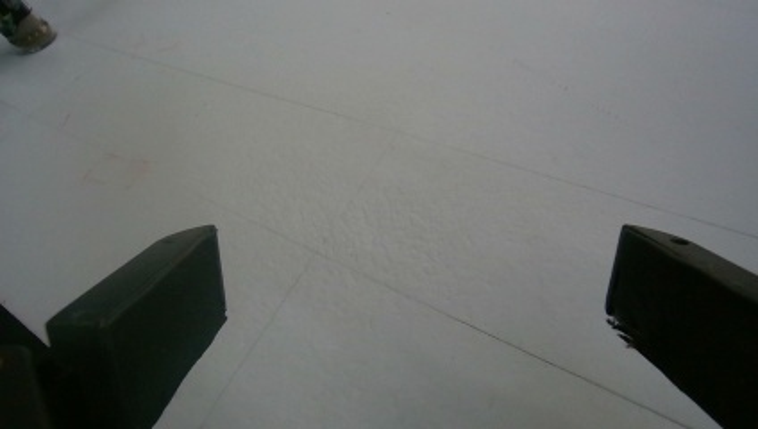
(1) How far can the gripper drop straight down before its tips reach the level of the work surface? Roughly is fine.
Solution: 8 cm
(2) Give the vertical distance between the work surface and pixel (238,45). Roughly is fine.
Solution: 0 cm
